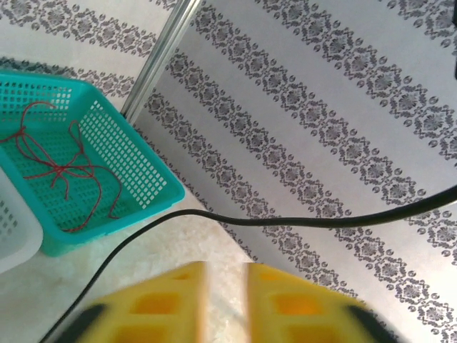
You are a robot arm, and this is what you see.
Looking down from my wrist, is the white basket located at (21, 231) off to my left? Yes
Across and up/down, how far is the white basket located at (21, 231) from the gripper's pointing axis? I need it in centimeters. Left: 23.2 cm, down: 12.6 cm
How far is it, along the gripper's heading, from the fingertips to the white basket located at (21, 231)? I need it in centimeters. ~18.4 cm
